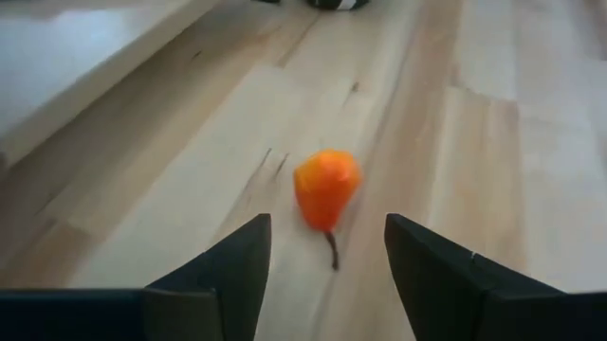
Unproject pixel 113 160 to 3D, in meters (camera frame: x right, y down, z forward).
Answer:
(-0.101, -0.007, 0.161)

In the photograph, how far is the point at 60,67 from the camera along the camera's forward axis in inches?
5.35

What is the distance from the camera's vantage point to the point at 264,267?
3.57 inches

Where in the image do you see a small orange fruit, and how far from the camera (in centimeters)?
(325, 189), 12.6 centimeters

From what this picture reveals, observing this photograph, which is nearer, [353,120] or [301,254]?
[301,254]

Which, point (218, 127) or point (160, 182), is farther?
point (218, 127)

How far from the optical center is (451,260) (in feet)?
0.229

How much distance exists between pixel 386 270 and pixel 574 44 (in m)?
0.260

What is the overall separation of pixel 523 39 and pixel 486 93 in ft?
0.303

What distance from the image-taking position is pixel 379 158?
16.7 cm

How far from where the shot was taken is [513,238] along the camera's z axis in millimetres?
139

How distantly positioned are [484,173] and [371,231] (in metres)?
0.073

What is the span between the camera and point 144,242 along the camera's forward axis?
133mm

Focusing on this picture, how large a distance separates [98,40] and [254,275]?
147 mm

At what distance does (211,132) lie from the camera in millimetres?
176

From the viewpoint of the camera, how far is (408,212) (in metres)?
0.146

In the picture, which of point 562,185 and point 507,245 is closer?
point 507,245

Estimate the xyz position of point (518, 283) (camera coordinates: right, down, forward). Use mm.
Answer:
(42, 22, 60)
